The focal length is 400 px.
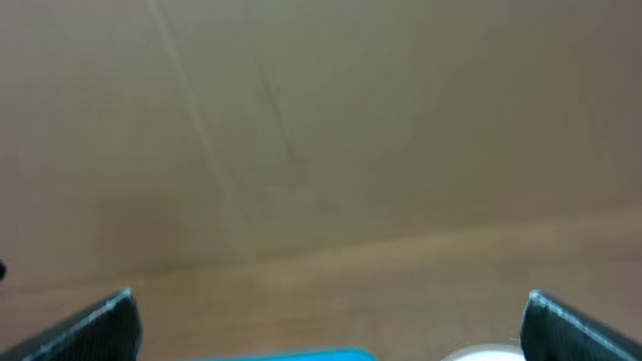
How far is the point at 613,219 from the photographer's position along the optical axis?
623 mm

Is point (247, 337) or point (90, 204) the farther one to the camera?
point (90, 204)

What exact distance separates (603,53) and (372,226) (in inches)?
17.25

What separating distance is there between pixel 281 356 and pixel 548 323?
0.56 meters

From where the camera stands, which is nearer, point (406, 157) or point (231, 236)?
point (406, 157)

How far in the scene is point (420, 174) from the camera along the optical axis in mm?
664

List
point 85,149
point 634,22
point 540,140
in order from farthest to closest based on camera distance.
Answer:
point 85,149
point 540,140
point 634,22

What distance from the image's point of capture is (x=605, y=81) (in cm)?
54.2

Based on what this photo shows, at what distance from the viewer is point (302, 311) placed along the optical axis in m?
0.65

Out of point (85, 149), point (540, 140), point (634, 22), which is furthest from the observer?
point (85, 149)

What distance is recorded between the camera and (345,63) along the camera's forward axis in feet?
1.92

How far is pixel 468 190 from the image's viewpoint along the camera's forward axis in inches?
26.28

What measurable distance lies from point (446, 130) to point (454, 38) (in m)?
0.14

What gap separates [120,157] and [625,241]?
0.84 metres

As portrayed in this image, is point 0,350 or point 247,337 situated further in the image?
point 0,350

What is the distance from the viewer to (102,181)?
0.76 m

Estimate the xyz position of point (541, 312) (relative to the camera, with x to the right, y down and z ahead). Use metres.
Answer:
(0.048, 0.029, 0.086)

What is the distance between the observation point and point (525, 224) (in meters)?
0.67

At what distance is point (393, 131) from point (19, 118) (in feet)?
2.16

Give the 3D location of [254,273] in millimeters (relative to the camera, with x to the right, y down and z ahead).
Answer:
(-126, 176, 771)

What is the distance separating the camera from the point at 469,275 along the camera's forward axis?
0.61m

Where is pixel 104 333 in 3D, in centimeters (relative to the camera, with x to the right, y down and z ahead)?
(-4.4, 3.1, 8.2)

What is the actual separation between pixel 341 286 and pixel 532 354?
0.60 meters
